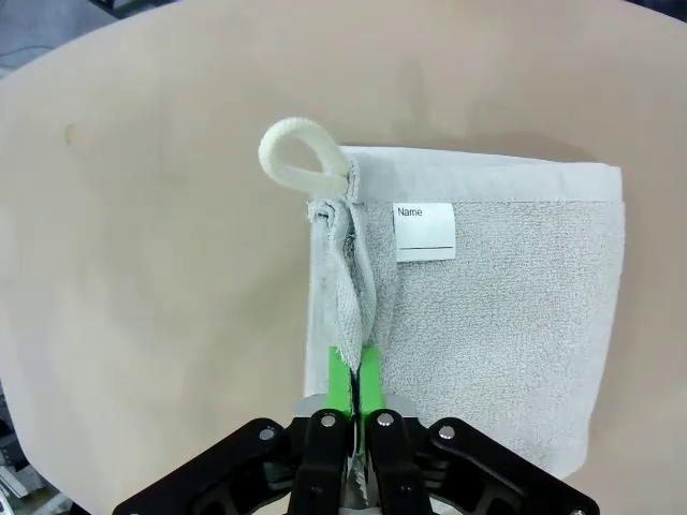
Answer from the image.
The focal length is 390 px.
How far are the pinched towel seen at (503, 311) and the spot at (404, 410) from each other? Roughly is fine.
~86mm
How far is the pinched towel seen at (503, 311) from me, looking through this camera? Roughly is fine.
~170mm
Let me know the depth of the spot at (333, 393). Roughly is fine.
~116mm
